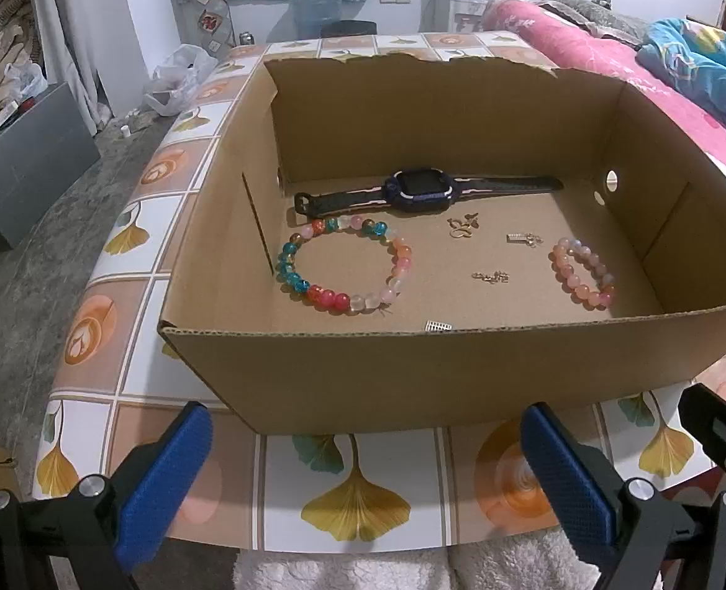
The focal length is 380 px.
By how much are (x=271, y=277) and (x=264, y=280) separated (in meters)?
0.018

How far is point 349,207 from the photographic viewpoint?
0.285 meters

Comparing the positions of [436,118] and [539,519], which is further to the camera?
[436,118]

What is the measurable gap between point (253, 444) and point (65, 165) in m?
1.594

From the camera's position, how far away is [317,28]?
5.500ft

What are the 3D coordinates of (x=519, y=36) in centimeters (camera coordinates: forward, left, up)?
(58.8, -31.1, 51.5)

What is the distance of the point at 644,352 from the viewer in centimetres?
12.4

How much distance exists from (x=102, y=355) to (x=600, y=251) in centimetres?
37.9

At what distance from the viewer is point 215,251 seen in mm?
146

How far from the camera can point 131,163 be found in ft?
3.997

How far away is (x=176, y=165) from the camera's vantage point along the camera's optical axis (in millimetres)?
346

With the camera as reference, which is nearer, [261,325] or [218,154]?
[218,154]

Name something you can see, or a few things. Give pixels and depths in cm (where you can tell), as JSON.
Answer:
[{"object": "smaller pink bead bracelet", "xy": [582, 272]}, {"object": "table", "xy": [355, 481], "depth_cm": 17.8}, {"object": "multicolored bead bracelet", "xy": [343, 272]}, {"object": "dark purple watch", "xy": [421, 189], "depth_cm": 28.1}, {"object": "shallow cardboard box", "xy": [423, 369], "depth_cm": 12.2}]

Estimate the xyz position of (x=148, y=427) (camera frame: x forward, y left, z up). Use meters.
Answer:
(0.191, 0.127, -0.078)

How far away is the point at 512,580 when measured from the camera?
0.168m

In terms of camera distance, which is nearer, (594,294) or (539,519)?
(539,519)

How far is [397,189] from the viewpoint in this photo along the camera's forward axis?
282 millimetres

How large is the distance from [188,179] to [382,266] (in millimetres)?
216
